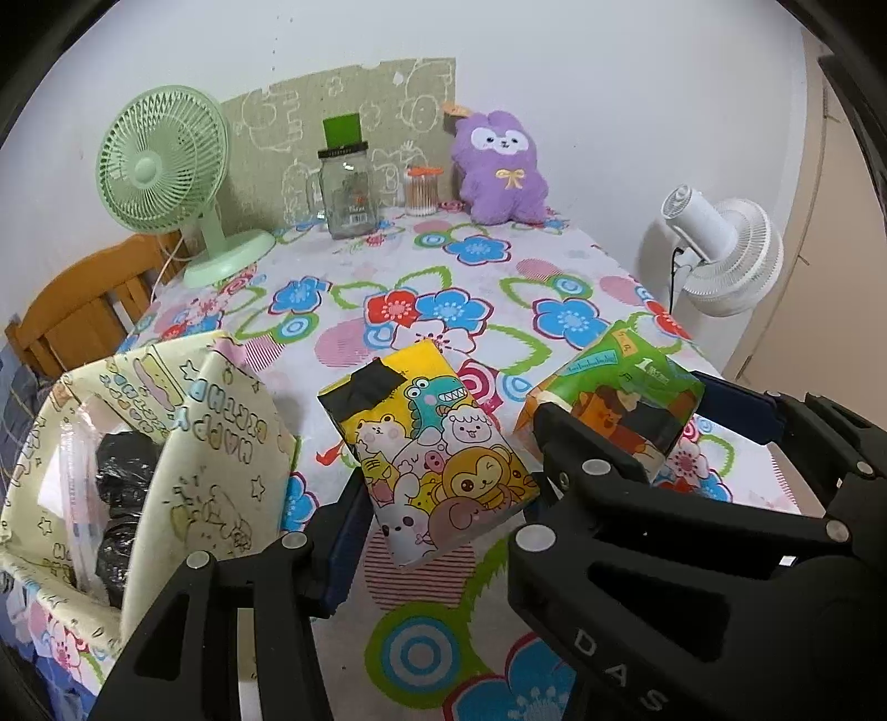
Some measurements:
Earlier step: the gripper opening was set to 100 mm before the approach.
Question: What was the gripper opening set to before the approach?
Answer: 100 mm

Question: Work out how far the white floor fan @ (721, 255) is from the yellow tissue pack @ (433, 444).
Answer: Just about 28.4in.

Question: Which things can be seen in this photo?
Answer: There are two fans, a glass jar, a small container with an orange lid, a purple plush toy, a fabric box, two colorful packs, a flowered tablecloth, a wooden chair and black grippers.

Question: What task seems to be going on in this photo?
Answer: Handling small colorful packs with grippers

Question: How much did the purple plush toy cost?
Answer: I can't tell its price from the photo.

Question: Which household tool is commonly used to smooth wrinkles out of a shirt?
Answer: An iron

Question: Tell me the width of the yellow tissue pack @ (433, 444) in the real world.
Answer: roughly 1.8in

